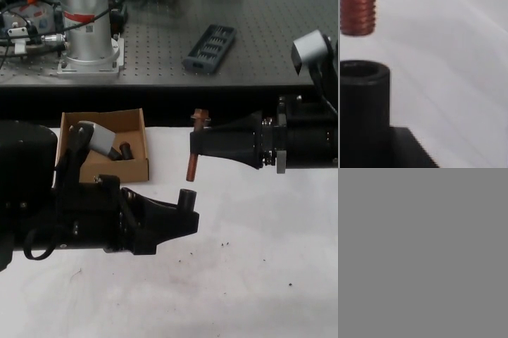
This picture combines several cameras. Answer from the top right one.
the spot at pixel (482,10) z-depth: 72.2 centimetres
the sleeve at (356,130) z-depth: 10.4 centimetres
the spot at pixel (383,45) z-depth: 48.8 centimetres
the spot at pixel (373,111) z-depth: 10.5 centimetres
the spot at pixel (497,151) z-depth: 49.8 centimetres
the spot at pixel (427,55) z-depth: 53.5 centimetres
